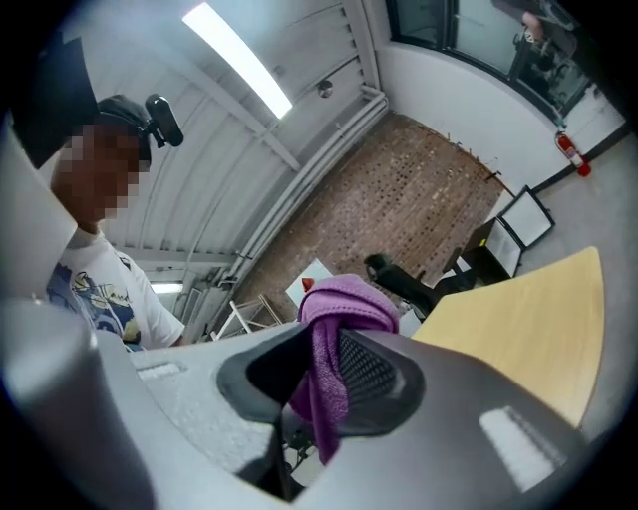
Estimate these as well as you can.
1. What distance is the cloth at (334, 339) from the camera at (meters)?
0.099
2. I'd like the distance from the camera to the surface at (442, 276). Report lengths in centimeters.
152.0
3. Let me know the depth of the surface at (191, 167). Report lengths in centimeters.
112.9
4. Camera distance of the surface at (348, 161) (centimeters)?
205.5
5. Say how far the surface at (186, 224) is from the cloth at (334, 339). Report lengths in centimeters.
224.0
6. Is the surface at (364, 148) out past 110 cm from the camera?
Yes
